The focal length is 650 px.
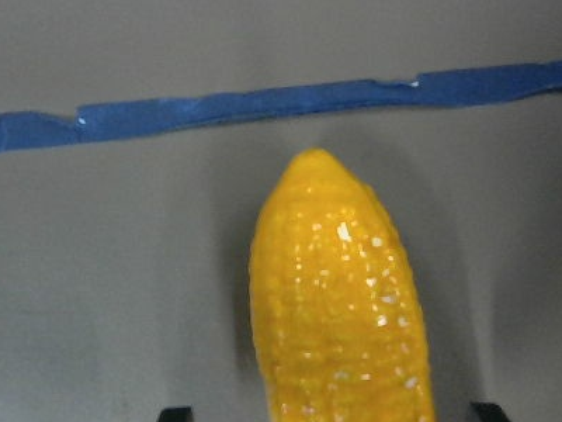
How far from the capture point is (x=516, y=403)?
178 millimetres

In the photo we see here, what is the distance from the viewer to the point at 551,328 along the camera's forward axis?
0.176m

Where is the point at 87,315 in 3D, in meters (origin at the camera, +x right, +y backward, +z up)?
(-0.051, -0.171, -0.027)

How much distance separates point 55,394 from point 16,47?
0.091 metres

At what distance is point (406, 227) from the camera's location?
172mm

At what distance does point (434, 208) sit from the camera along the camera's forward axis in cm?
17.2

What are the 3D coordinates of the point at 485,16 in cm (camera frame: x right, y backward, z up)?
(5.3, -16.7, 5.1)

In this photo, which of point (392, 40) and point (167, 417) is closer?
point (167, 417)

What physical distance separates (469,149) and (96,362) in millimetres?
113

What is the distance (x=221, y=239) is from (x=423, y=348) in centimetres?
5.8

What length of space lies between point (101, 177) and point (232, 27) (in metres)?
0.051

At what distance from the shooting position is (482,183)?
6.75 inches

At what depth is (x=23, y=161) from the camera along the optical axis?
16.7 cm

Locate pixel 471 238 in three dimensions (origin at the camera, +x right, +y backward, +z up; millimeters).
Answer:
(51, -173, -7)

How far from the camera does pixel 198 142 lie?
168 millimetres

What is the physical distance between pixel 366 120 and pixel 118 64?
0.214ft

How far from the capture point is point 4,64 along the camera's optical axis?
164mm

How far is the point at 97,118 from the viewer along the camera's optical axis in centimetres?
16.6

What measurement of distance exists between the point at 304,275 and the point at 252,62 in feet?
0.193
